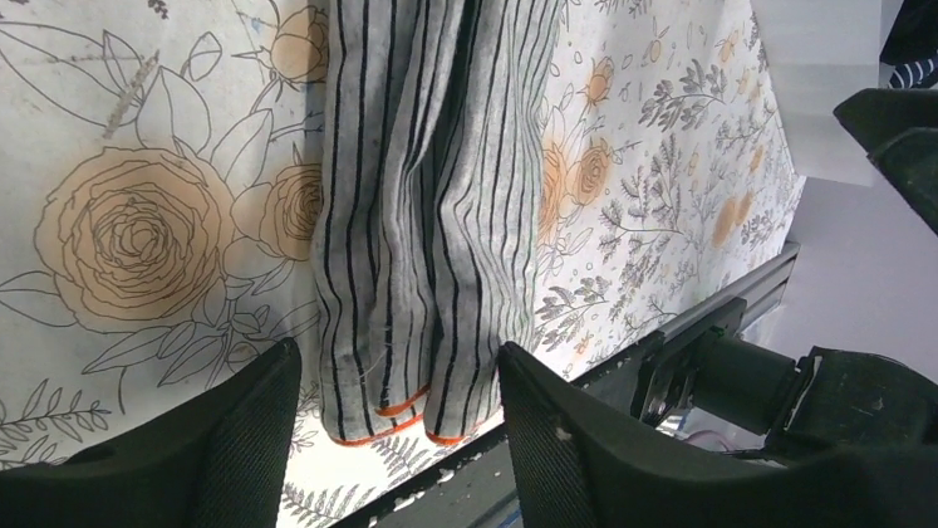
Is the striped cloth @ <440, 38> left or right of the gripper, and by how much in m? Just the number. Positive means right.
0.010
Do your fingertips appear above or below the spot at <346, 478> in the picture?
above
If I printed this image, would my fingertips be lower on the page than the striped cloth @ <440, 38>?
yep
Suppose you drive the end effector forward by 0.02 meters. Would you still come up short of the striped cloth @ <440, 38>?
yep
